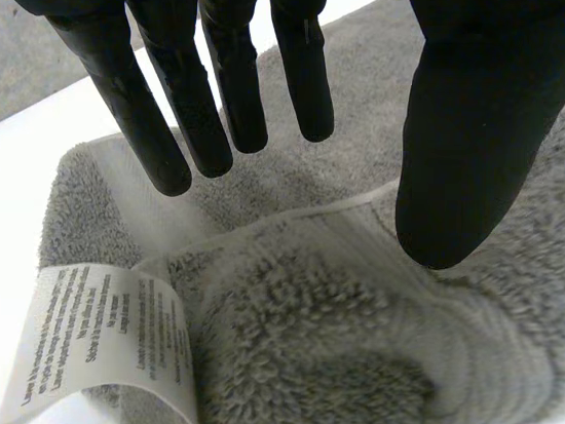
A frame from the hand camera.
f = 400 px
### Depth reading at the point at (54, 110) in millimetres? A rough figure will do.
522

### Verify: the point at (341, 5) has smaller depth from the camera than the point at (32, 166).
No.

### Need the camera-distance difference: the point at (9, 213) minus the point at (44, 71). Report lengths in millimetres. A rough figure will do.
-184

